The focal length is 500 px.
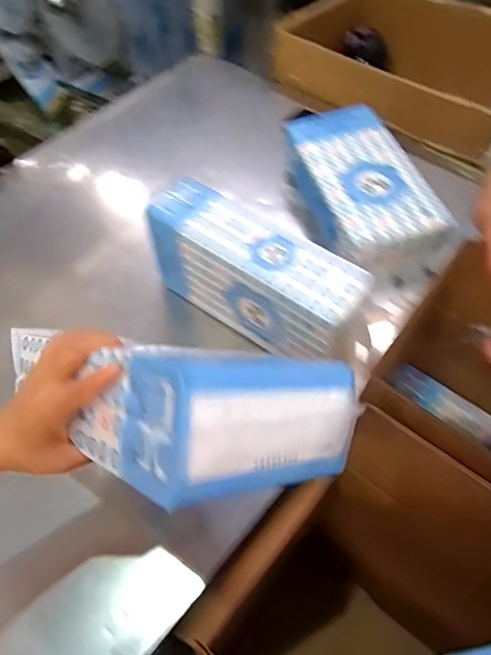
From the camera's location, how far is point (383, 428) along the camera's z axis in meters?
0.63

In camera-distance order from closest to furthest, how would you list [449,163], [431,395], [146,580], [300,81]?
[146,580] → [431,395] → [449,163] → [300,81]

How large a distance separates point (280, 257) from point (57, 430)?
34.5cm

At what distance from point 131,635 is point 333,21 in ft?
4.31

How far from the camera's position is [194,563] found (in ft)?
2.22

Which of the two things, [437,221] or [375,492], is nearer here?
[375,492]

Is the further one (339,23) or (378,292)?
(339,23)

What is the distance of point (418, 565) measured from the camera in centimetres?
58.6

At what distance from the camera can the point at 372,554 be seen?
0.62 m

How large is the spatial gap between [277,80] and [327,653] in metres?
1.13

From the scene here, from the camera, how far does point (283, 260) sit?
61.9cm

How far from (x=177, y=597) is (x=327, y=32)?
126.5 cm

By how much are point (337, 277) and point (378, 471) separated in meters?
0.25

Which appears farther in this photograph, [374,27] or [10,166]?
[374,27]

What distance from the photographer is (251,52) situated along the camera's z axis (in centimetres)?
170.9

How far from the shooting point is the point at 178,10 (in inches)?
64.84

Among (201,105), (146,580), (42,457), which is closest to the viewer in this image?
(42,457)

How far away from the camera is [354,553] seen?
0.63 m

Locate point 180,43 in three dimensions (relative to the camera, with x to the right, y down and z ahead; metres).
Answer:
(-0.231, -1.013, 1.770)

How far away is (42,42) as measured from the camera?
7.838ft

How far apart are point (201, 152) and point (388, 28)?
576mm

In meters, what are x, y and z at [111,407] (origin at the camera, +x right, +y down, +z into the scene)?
(-0.095, 0.057, 0.352)

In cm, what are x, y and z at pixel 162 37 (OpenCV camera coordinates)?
(-29.5, -102.8, 176.0)
